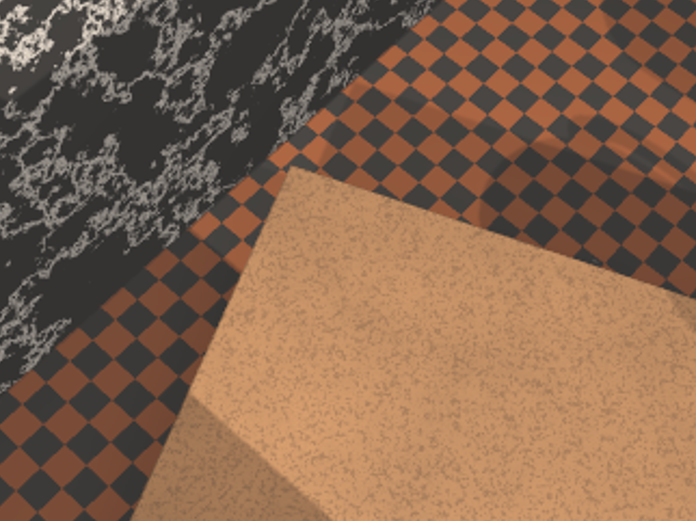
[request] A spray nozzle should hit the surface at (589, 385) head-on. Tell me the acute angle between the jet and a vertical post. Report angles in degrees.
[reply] 0 degrees
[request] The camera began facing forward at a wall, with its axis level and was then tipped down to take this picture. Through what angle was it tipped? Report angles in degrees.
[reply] 64 degrees
